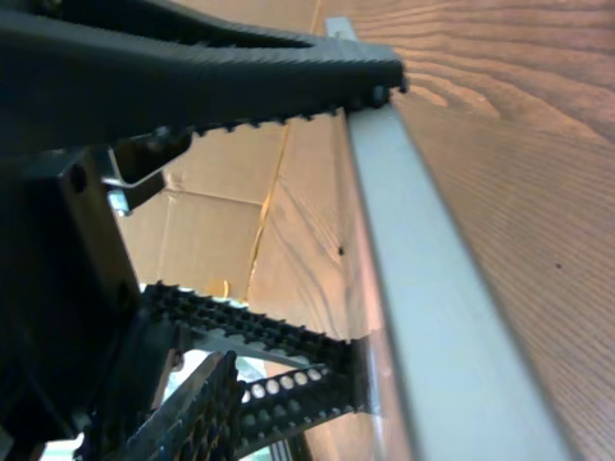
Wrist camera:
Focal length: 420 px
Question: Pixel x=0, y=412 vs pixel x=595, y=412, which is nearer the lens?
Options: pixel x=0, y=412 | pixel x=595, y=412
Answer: pixel x=0, y=412

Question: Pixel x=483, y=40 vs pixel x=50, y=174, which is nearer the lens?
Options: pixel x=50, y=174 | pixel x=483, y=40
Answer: pixel x=50, y=174

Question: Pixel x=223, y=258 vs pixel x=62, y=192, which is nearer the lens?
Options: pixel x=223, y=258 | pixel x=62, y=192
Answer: pixel x=62, y=192

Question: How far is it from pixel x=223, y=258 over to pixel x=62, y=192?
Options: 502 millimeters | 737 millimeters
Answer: 737 millimeters

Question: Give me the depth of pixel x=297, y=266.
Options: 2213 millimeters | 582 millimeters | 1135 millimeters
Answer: 582 millimeters

